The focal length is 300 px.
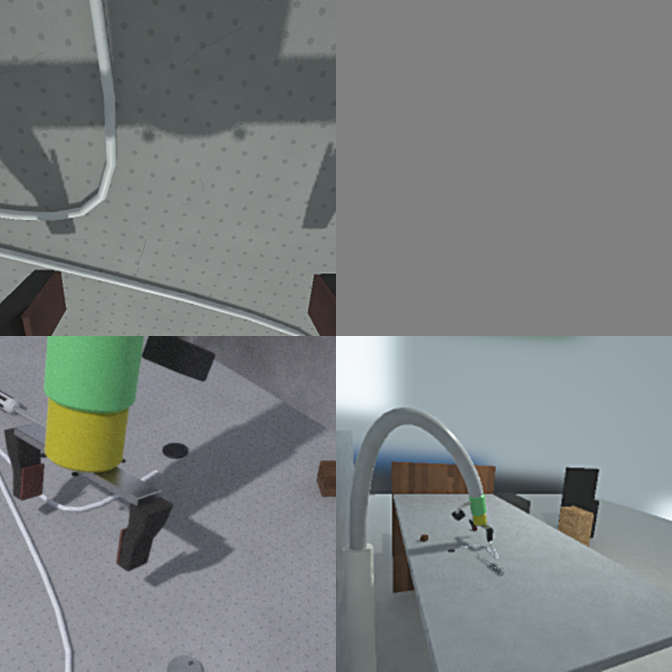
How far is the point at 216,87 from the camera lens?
111 mm

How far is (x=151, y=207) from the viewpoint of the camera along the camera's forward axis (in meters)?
0.14

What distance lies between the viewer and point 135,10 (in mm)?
102

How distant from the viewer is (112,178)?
0.429 feet

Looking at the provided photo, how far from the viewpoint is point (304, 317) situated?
171 mm

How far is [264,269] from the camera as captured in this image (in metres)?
0.15
